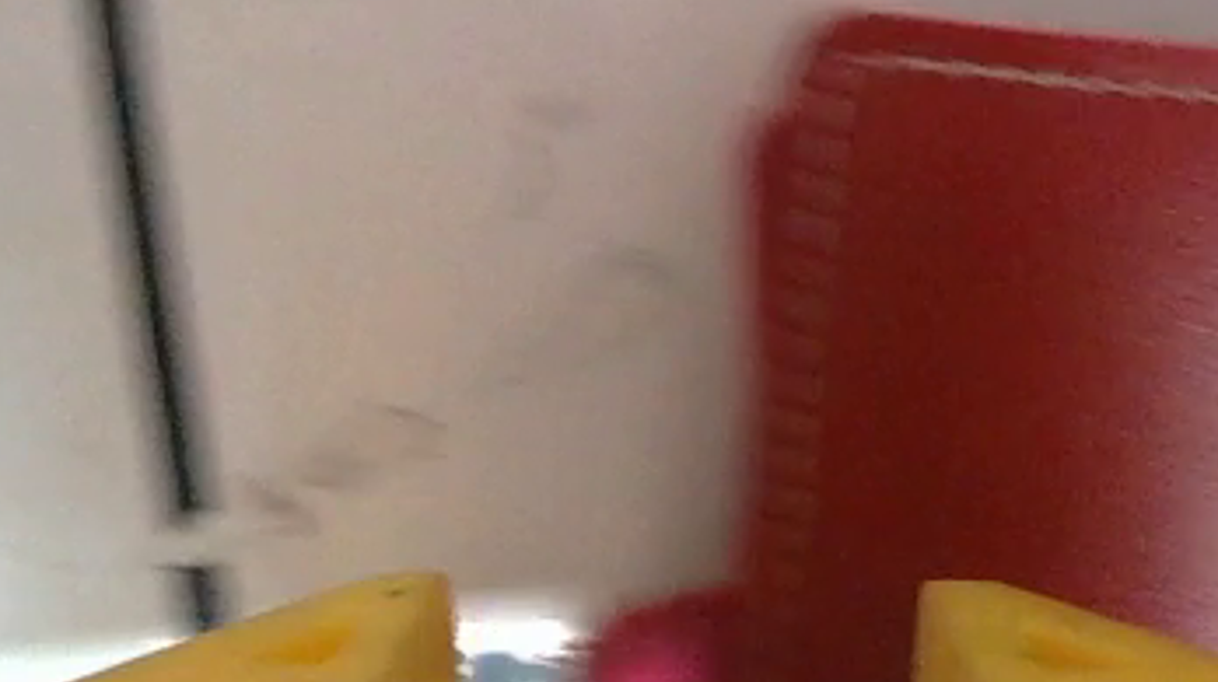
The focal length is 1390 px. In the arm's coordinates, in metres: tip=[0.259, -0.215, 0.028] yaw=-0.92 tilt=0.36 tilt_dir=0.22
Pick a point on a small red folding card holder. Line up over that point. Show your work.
Small red folding card holder: pixel (1205, 344)
Spot straight below the gripper: (642, 514)
Error right in the picture ≈ 0.038 m
Error up in the picture ≈ 0.019 m
Picture right, in the arm's axes = (cos(yaw), sin(yaw)) = (cos(-0.92), sin(-0.92)) = (0.606, -0.796)
Picture up, in the arm's axes = (-sin(yaw), cos(yaw)) = (0.796, 0.606)
Move = error right · picture right + error up · picture up = 0.038 · (0.606, -0.796) + 0.019 · (0.796, 0.606) = (0.038, -0.019) m
New position = tip + move = (0.259, -0.215) + (0.038, -0.019) = (0.297, -0.234) m
Length of the move = √(0.038² + (-0.019)²) = 0.042 m
Lined up before moving (within 0.02 m)? 0.042 ≥ 0.02, so no
